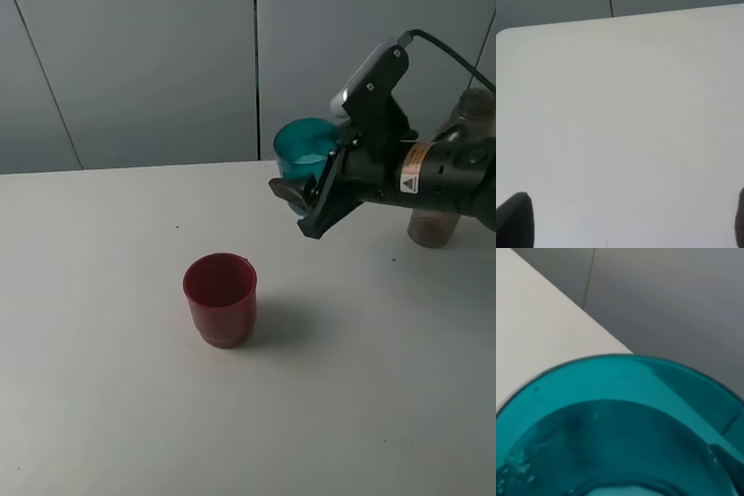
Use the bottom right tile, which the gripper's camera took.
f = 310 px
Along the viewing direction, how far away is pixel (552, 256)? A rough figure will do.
approx. 64 centimetres
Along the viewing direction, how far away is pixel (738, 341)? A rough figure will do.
approx. 48 centimetres
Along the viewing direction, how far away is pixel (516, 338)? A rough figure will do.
approx. 40 centimetres
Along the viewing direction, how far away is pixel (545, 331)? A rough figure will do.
approx. 43 centimetres
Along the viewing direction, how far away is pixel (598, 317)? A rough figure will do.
approx. 66 centimetres
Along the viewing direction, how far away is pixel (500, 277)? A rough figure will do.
approx. 49 centimetres
